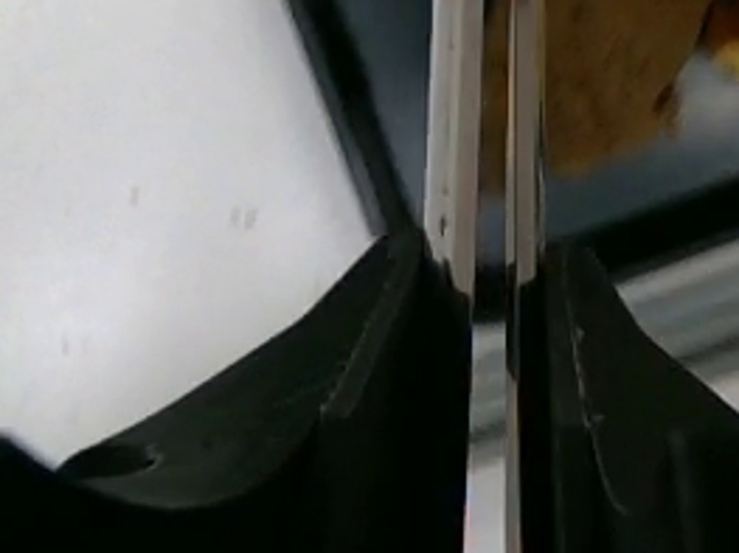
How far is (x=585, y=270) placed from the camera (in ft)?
0.418

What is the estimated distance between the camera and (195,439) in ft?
0.276

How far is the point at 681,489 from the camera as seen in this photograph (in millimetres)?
33

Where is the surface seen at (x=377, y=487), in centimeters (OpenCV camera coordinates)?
(0.1, 1.7, 9.3)

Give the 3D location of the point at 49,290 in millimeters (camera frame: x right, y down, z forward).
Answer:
(-109, 4, 405)

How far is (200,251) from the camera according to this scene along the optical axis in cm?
40.3

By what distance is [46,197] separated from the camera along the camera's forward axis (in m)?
0.390

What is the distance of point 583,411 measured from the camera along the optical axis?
0.087 meters

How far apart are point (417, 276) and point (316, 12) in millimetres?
246

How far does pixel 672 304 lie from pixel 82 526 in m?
0.408

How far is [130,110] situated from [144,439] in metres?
0.306

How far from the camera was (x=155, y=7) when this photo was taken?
366mm

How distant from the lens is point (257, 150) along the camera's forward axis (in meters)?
0.389

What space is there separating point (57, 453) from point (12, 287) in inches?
2.66

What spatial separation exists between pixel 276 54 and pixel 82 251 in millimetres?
96

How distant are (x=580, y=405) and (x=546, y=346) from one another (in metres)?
0.019

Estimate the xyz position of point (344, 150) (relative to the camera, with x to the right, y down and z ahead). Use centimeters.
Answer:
(-0.8, -4.3, 37.5)

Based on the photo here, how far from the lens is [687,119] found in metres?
0.396
